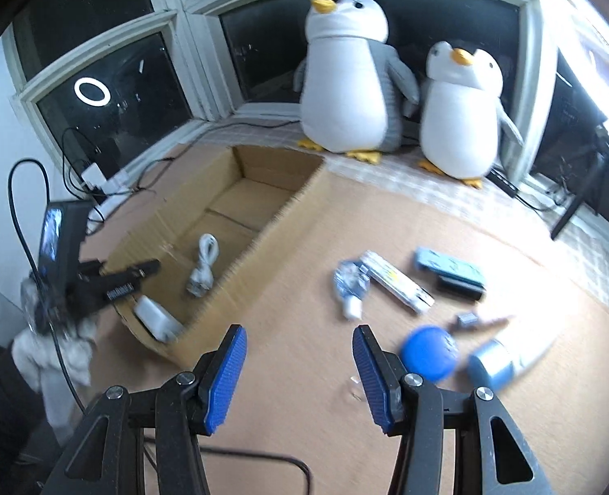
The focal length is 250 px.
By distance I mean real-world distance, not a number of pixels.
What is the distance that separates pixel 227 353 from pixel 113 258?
25.2 cm

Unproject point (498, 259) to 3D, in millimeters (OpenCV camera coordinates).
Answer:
(226, 10, 229)

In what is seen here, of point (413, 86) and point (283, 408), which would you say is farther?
point (413, 86)

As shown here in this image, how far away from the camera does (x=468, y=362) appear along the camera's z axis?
0.530 ft

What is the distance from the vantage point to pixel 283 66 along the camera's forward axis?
0.47m

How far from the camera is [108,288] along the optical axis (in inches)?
6.97

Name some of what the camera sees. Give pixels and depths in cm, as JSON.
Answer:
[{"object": "light blue flat case", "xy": [449, 266], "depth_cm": 22.0}, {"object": "pale blue cylinder", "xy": [491, 367], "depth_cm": 14.1}, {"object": "round blue lid", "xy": [428, 351], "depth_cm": 17.5}, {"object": "white charger block", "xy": [155, 314], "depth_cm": 20.1}, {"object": "long white carton", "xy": [398, 282], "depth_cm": 22.4}, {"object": "white cap", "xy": [353, 309], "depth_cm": 21.5}]

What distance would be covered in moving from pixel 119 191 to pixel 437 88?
0.60 metres

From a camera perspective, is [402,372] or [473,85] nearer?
[402,372]

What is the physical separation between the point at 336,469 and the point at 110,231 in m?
0.51

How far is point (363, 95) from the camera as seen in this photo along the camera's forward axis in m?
0.30

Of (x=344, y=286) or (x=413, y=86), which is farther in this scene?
(x=413, y=86)

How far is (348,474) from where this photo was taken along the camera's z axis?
0.13 meters

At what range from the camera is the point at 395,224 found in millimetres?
283

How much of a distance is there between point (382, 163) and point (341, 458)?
0.38 metres

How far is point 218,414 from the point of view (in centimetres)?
6.5

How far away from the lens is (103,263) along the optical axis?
0.765 ft

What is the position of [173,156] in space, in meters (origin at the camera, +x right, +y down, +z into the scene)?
(-0.307, -0.221, 0.514)
